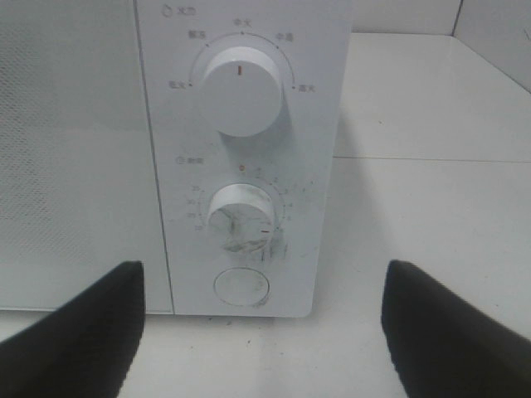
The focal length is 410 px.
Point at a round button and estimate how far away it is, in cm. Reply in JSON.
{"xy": [238, 286], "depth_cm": 26.7}
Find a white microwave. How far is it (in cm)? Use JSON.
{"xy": [168, 124], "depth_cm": 20.6}
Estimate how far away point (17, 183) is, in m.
0.229
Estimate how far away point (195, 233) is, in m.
0.243
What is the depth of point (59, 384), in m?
0.071
